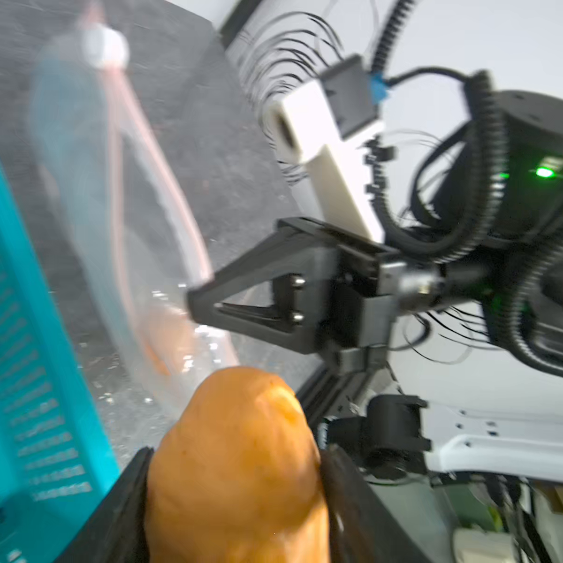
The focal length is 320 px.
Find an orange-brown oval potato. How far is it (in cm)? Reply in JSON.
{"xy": [234, 501], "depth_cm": 7.4}
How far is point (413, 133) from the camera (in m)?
0.59
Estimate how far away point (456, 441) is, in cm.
35.1
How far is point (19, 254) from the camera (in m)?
0.20
